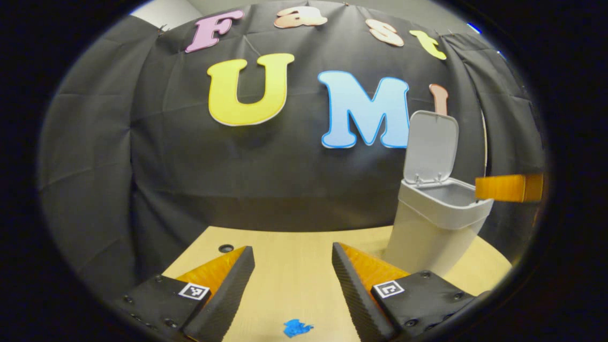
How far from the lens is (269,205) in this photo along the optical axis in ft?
2.048

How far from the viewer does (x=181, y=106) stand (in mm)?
532

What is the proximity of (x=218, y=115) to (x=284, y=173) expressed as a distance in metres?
0.349

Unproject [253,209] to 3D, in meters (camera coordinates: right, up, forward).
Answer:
(-0.193, -0.169, 0.625)

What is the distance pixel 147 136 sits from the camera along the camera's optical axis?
54.1 cm

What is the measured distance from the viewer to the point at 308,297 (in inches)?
12.57

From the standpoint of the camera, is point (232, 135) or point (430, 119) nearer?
point (430, 119)

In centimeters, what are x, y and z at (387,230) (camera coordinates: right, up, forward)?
(35.9, -28.6, 63.0)

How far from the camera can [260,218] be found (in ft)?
2.083

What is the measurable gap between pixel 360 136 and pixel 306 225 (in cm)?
43.5

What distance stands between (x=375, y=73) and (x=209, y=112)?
0.683m

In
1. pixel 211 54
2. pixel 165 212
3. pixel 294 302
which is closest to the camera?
pixel 294 302

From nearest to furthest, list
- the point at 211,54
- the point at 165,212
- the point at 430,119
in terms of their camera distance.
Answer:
the point at 430,119 → the point at 211,54 → the point at 165,212

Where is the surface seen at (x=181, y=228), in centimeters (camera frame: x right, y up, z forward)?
(-59.6, -32.5, 64.2)

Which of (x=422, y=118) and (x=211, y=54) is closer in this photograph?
(x=422, y=118)

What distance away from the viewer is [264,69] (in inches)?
20.80

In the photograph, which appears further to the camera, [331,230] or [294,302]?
[331,230]

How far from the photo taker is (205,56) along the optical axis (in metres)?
0.493

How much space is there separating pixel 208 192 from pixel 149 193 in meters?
0.394

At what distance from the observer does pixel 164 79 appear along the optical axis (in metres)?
0.493

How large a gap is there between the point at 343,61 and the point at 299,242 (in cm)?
80.6

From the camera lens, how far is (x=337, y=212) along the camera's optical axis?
25.15 inches

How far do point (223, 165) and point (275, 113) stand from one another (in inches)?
11.28
